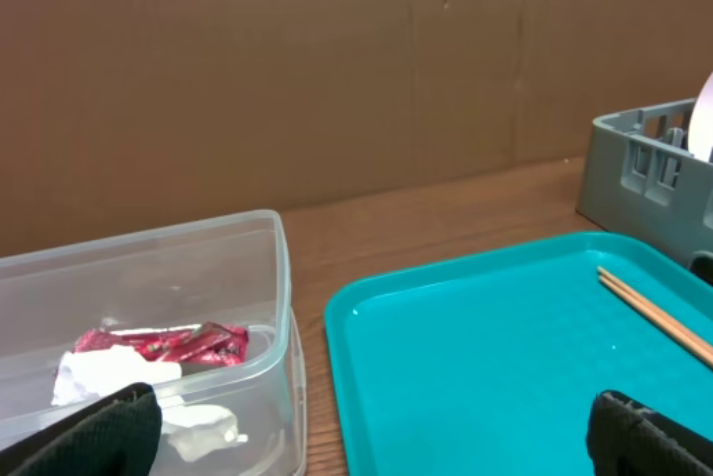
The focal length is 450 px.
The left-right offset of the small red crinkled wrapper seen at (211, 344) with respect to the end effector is 12.1 cm left.
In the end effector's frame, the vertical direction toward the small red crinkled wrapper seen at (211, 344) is down.
